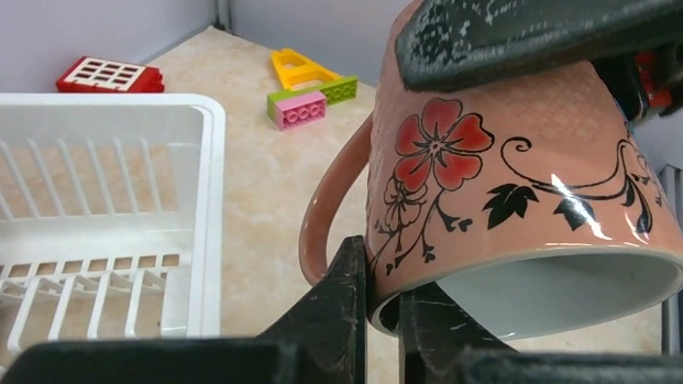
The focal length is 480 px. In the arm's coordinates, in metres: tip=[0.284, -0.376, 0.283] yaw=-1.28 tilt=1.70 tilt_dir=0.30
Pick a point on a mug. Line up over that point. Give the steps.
Mug: at (520, 214)
Where the gripper would land: (384, 256)
Offset right in the image ≈ 0.023 m
Offset up in the image ≈ -0.028 m, ignoring height (the point only appears above the landing spot because of the viewpoint)
Image right, in the arm's axes = (cos(yaw), sin(yaw)) = (cos(-1.28), sin(-1.28)) = (0.287, -0.958)
Image up, in the arm's axes = (-sin(yaw), cos(yaw)) = (0.958, 0.287)
Move = offset right × image right + offset up × image up = 0.023 × (0.287, -0.958) + (-0.028) × (0.958, 0.287) = (-0.020, -0.030) m
Target = tip + move = (0.284, -0.376) + (-0.020, -0.030) = (0.264, -0.406) m
Distance to move = √((-0.020)² + (-0.030)²) = 0.036 m
Lined up to begin with (within 0.02 m)? 0.036 ≥ 0.02, so no
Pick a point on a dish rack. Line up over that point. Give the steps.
Dish rack: at (89, 192)
Where the gripper would land: (384, 256)
Offset right in the image ≈ -0.237 m
Offset up in the image ≈ 0.210 m
Image right, in the arm's axes = (cos(yaw), sin(yaw)) = (cos(-1.28), sin(-1.28)) = (0.287, -0.958)
Image up, in the arm's axes = (-sin(yaw), cos(yaw)) = (0.958, 0.287)
Move = offset right × image right + offset up × image up = -0.237 × (0.287, -0.958) + 0.210 × (0.958, 0.287) = (0.133, 0.287) m
Target = tip + move = (0.284, -0.376) + (0.133, 0.287) = (0.417, -0.089) m
Distance to move = √(0.133² + 0.287²) = 0.316 m
Lined up to begin with (within 0.02 m)? 0.316 ≥ 0.02, so no
